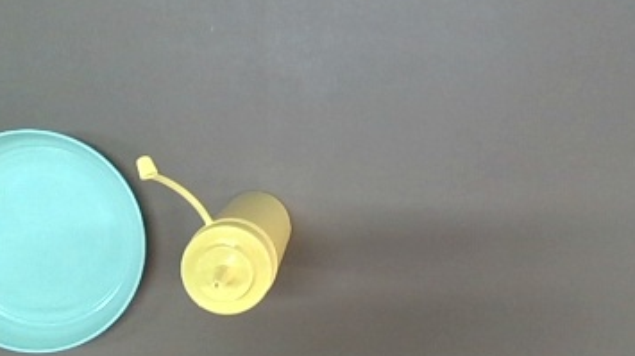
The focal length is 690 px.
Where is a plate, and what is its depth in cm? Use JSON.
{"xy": [33, 237], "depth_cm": 61.8}
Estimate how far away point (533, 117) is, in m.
0.62
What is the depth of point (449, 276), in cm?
62.8
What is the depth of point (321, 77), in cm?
61.5
